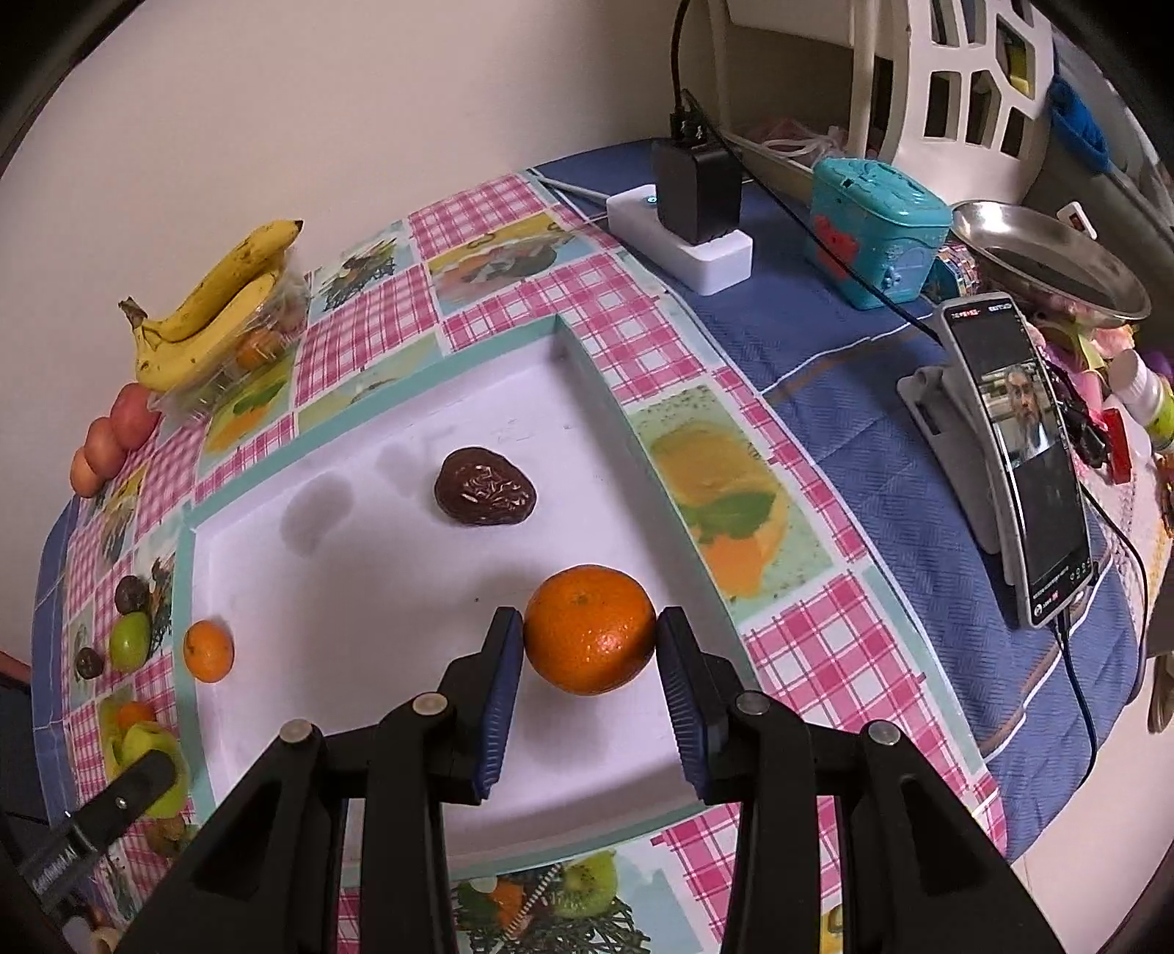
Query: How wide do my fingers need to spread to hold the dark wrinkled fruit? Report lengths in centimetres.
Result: 4.5 cm
